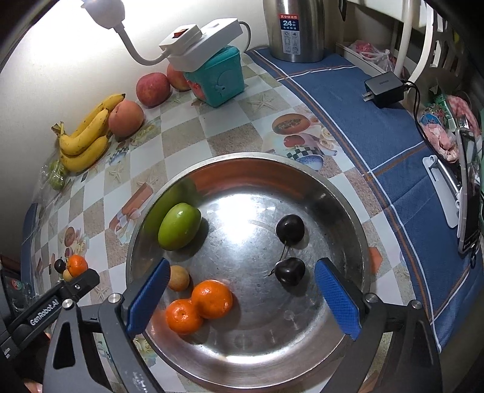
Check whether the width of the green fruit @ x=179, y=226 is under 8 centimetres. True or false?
True
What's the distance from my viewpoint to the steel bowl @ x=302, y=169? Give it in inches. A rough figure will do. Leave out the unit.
6
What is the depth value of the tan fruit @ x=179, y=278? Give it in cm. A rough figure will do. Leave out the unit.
16
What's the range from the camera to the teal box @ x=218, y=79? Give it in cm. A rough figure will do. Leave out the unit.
22
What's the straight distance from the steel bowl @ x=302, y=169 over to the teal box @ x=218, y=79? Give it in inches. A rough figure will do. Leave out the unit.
7
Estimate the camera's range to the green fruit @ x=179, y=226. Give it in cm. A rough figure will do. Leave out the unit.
17
